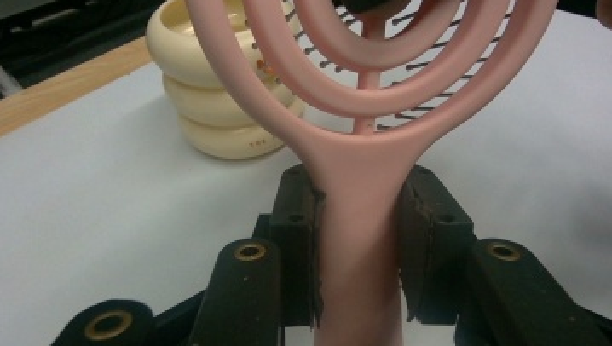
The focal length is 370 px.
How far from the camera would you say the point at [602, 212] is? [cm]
approximately 24.4 centimeters
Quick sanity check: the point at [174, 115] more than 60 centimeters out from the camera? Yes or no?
no
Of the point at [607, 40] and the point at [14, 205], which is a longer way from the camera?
the point at [607, 40]
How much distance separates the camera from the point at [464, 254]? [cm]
approximately 6.8 centimeters
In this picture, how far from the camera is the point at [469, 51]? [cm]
approximately 7.4 centimeters
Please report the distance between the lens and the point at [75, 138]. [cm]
approximately 32.2 centimeters
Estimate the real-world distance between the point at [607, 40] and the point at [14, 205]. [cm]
approximately 57.5 centimeters
